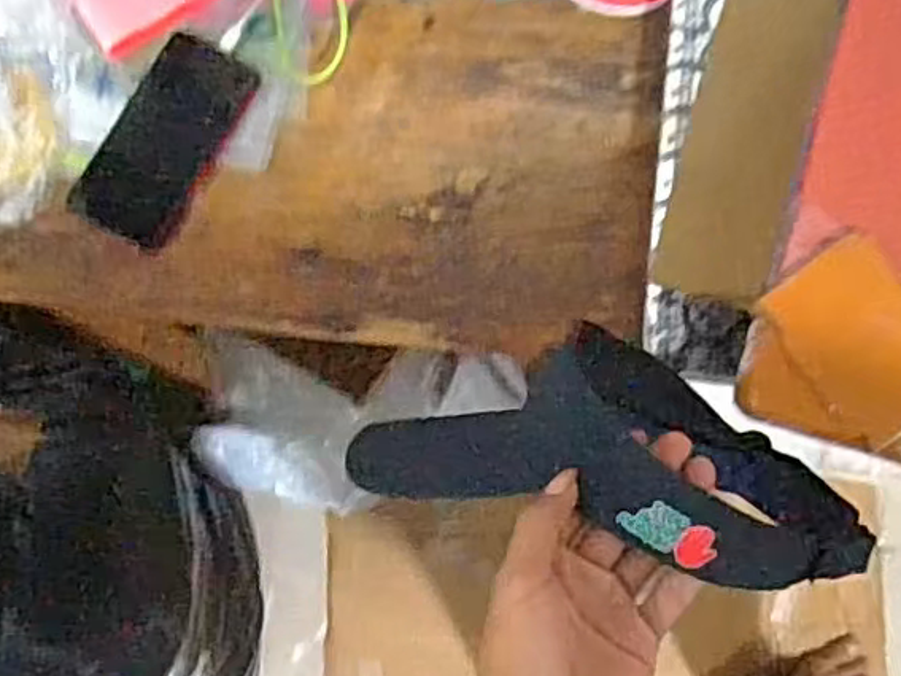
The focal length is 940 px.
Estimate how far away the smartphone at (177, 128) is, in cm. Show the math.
Edges: (218, 47), (112, 235)
Physical span parallel to the image plane ≈ 15.2 cm
Apparent span = sqrt((218 - 112)^2 + (235 - 47)^2) = 216 px
Depth = focal length * physical span / apparent span = 940 * 15.2 / 216 = 66.1 cm
